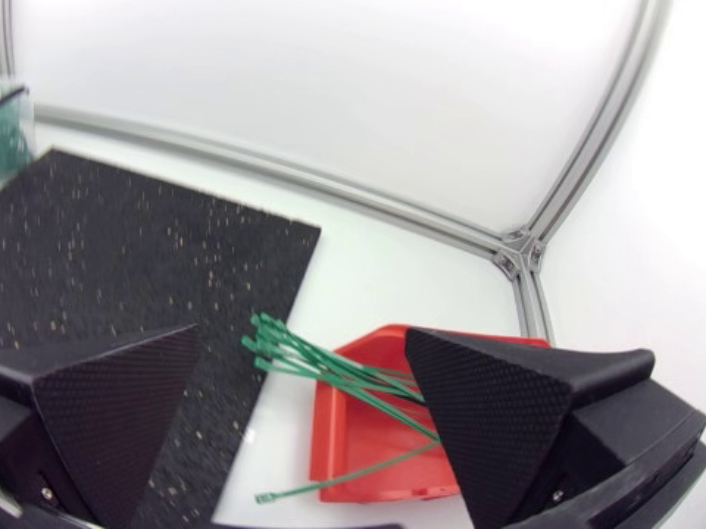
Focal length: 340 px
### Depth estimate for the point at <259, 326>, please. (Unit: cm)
28.9 cm

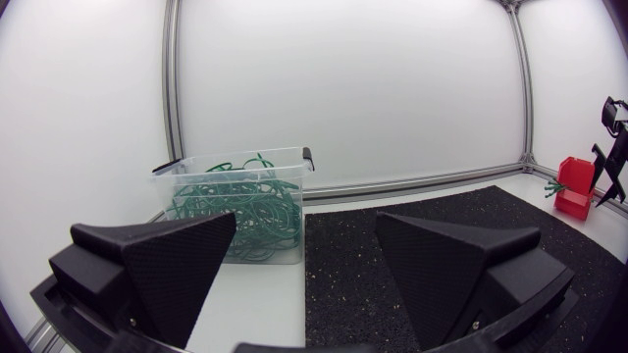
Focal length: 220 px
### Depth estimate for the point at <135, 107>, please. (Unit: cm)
42.4 cm

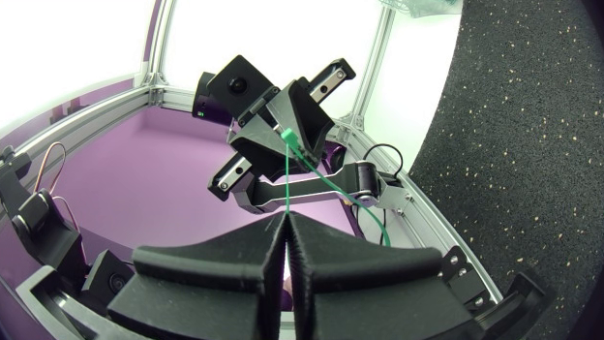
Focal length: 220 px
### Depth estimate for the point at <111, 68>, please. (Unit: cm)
37.7 cm

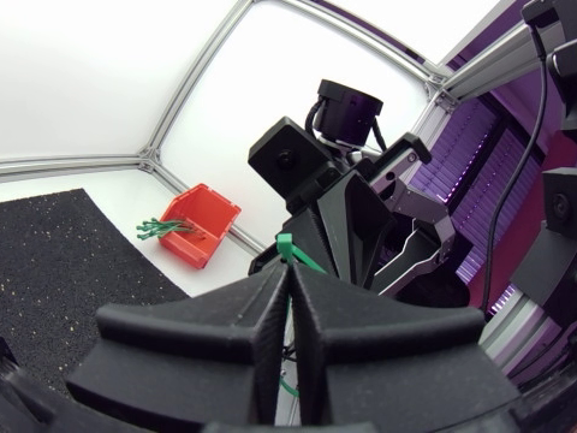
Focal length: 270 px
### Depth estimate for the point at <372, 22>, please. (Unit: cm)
60.5 cm

